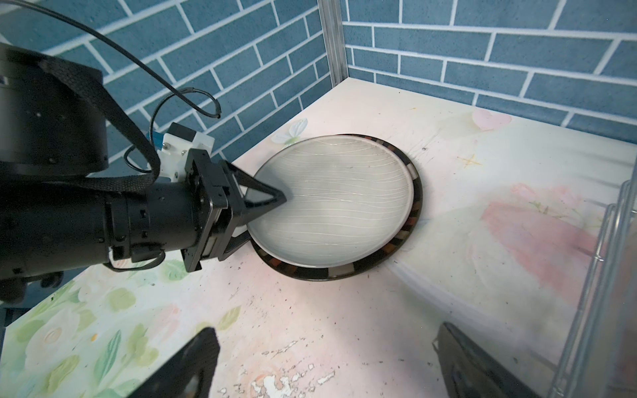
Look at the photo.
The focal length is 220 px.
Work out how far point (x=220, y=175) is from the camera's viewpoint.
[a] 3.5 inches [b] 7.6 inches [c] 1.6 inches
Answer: [b] 7.6 inches
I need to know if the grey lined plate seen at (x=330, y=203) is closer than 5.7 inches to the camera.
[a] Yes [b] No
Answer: [b] No
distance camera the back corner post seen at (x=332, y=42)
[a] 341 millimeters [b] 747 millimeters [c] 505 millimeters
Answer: [c] 505 millimeters
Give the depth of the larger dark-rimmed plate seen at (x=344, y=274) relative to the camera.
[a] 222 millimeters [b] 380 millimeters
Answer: [a] 222 millimeters
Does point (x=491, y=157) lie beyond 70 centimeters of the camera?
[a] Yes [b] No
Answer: [b] No
